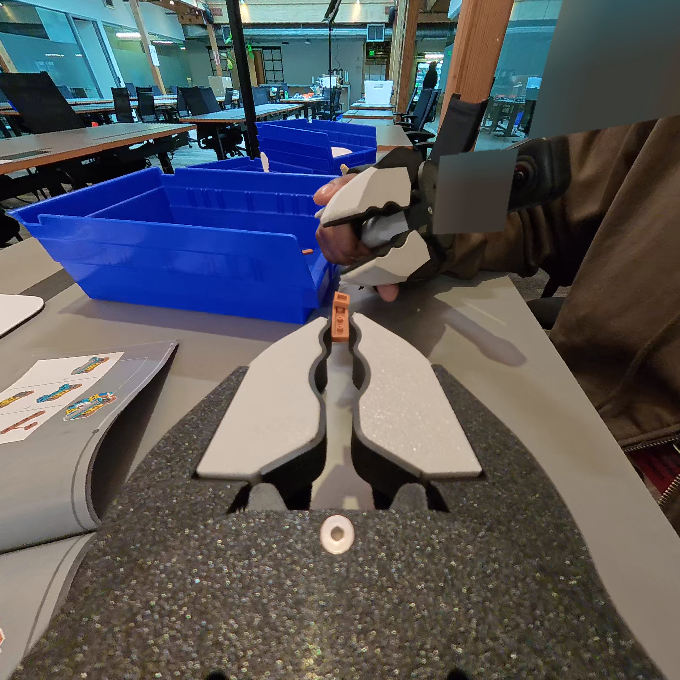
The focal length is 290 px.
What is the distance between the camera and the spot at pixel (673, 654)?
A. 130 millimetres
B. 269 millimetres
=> A
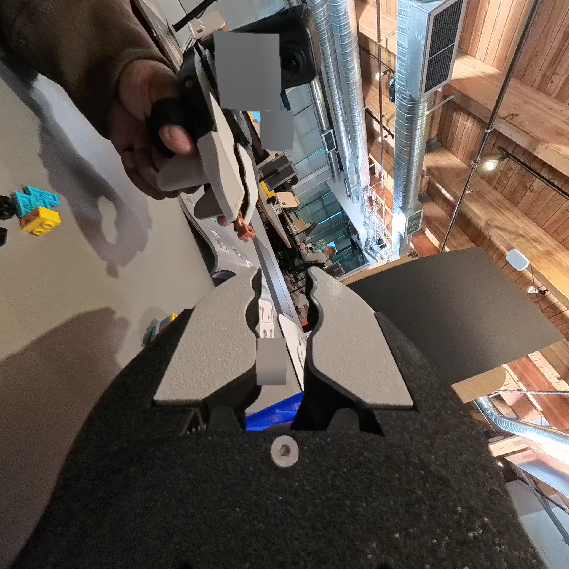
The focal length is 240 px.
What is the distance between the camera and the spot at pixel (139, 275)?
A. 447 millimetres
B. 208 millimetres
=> B
